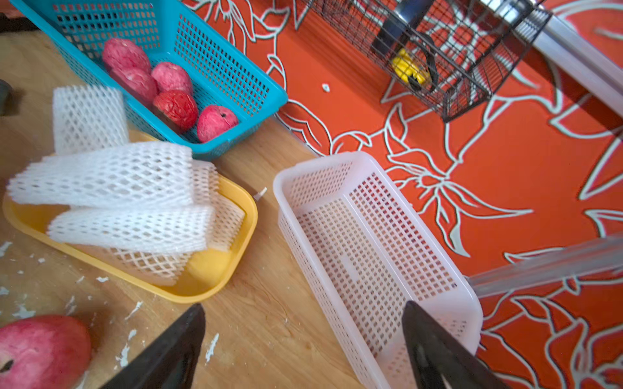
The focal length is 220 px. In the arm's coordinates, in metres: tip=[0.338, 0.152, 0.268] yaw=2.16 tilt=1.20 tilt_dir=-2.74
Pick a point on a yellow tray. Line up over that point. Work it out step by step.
Yellow tray: at (206, 274)
Going straight down, the gripper lands at: (218, 357)
Offset right in the picture ~ -0.040 m
Offset up in the picture ~ 0.089 m
Picture right, in the arm's axes = (cos(yaw), sin(yaw)) = (cos(2.16), sin(2.16)) = (-0.556, 0.831)
Picture up, in the arm's axes = (-sin(yaw), cos(yaw)) = (-0.831, -0.556)
Move = offset right * picture right + offset up * picture up = -0.040 * (-0.556, 0.831) + 0.089 * (-0.831, -0.556) = (-0.052, -0.083) m
New position = tip + move = (0.338, 0.152) + (-0.052, -0.083) = (0.286, 0.069) m
Distance to move = sqrt((-0.052)**2 + (-0.083)**2) = 0.098 m
Lined up already (within 0.02 m)? 0.098 >= 0.02, so no
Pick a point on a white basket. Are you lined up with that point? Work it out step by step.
White basket: at (373, 261)
Going straight down, the gripper lands at: (218, 357)
Offset right in the picture ~ 0.276 m
Offset up in the picture ~ 0.164 m
Picture right, in the arm's axes = (cos(yaw), sin(yaw)) = (cos(2.16), sin(2.16)) = (-0.556, 0.831)
Picture up, in the arm's axes = (-sin(yaw), cos(yaw)) = (-0.831, -0.556)
Move = offset right * picture right + offset up * picture up = 0.276 * (-0.556, 0.831) + 0.164 * (-0.831, -0.556) = (-0.290, 0.138) m
New position = tip + move = (0.338, 0.152) + (-0.290, 0.138) = (0.048, 0.290) m
Distance to move = sqrt((-0.290)**2 + 0.138**2) = 0.321 m
Lined up (within 0.02 m)? 0.321 >= 0.02, so no
